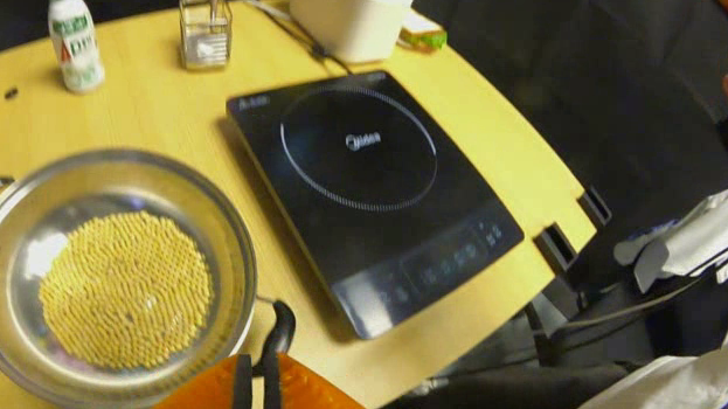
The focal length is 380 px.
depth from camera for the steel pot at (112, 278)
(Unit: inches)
10.7 inches
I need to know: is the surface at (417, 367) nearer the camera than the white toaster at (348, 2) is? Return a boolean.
true
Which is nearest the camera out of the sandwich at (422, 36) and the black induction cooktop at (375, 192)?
the black induction cooktop
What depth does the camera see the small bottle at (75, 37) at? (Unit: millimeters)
323 millimeters
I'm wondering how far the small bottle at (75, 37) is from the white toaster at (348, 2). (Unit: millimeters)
401 millimeters
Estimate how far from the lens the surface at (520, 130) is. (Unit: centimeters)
64.4 centimeters
